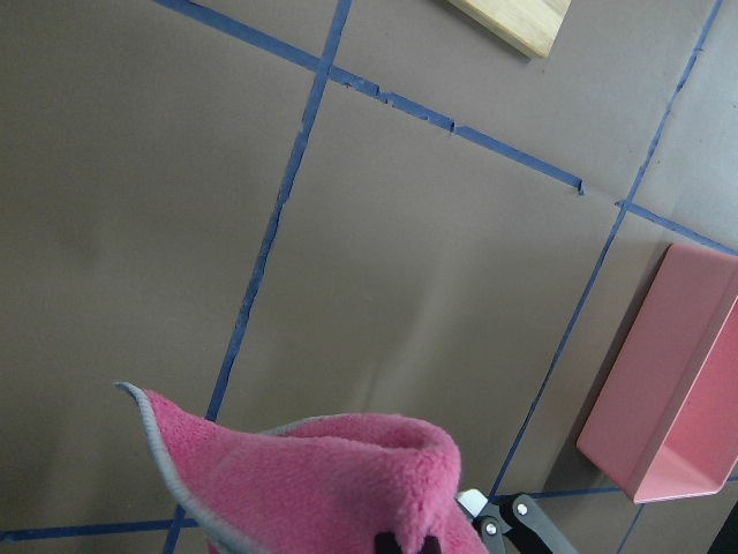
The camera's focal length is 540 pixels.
In three-dimensional space, how far apart are pixel (694, 61) and pixel (420, 362) in millimeters? No need to be exact. Number only.
437
How much distance separates the camera from pixel (287, 32) in millimeters? No need to be exact. Number only.
364
camera to pixel (420, 362) distance pls
I need it in millimeters. No need to be exact. Number only.
536
pixel (595, 351) or pixel (40, 54) nearer to camera
pixel (40, 54)
If I'm looking through this camera, how far away is pixel (694, 61) in millimeters? No need to be exact. Number only.
572
